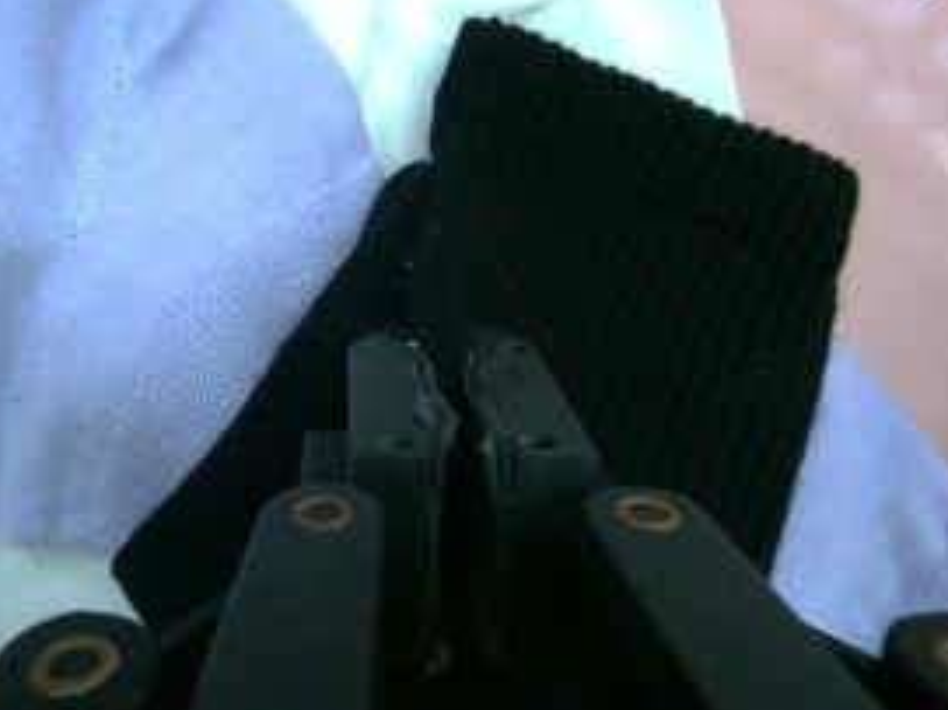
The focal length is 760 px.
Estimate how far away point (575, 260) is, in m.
0.10
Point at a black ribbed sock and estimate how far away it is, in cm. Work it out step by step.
Position in the image: (634, 232)
Edge pixels: (432, 212), (820, 372)
Apparent size = sqrt((820 - 432)^2 + (372 - 212)^2) = 420 px
Actual size ≈ 5.6 cm
Depth = focal length * actual size / apparent size = 760 * 5.6 / 420 = 10.1 cm
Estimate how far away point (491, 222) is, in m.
0.10
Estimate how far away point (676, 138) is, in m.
0.11
